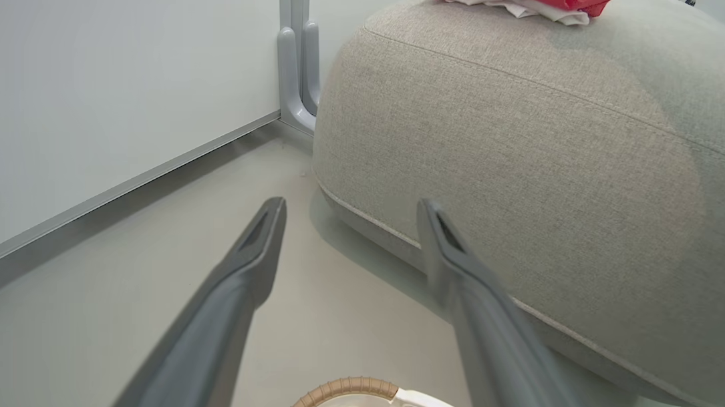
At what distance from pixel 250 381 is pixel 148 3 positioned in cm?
47.4

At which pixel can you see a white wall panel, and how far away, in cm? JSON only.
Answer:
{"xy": [81, 94], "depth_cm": 35.5}

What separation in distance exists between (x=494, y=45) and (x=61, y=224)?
1.883ft

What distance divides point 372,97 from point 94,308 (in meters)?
0.441

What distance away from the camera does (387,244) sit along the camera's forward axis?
0.449 meters

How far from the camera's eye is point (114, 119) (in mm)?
402

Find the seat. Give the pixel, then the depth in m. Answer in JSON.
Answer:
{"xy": [548, 148], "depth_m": 0.277}

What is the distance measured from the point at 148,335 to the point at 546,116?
1.617 feet

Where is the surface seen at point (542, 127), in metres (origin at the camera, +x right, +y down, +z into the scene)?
(0.151, -0.064, 0.277)

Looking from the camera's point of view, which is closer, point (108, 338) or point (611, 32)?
point (611, 32)

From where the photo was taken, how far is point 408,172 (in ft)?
1.154

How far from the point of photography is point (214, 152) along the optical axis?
2.153 ft

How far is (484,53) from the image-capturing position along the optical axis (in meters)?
0.297

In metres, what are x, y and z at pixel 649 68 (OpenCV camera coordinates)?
(0.242, -0.114, 0.272)

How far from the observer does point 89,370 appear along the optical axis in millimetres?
348

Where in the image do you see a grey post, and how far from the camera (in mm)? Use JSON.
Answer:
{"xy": [299, 49], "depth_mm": 625}

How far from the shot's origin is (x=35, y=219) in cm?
37.9

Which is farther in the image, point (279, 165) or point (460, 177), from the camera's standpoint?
point (279, 165)

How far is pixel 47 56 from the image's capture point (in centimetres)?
31.0

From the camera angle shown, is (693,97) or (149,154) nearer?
(693,97)
